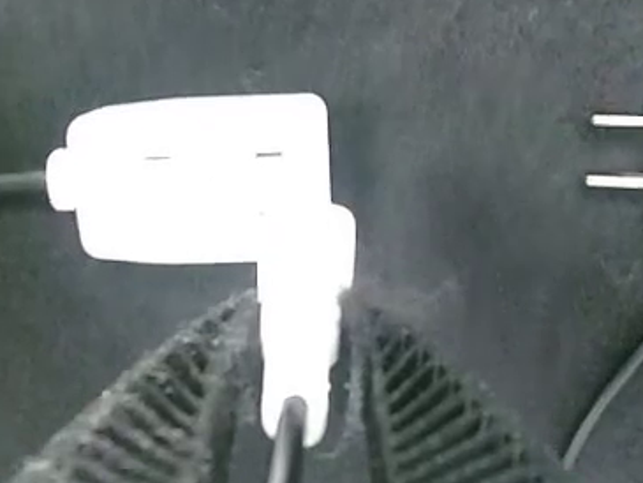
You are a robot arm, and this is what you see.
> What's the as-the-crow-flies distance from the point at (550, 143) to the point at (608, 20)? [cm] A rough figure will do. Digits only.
3
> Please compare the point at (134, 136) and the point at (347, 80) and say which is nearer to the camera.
point at (134, 136)
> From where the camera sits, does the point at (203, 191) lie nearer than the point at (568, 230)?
yes
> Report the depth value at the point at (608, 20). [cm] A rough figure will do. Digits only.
16
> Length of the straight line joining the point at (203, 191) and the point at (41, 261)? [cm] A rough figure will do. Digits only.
6
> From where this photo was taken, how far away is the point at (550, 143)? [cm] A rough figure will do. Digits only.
17
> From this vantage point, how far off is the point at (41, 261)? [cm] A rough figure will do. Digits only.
18
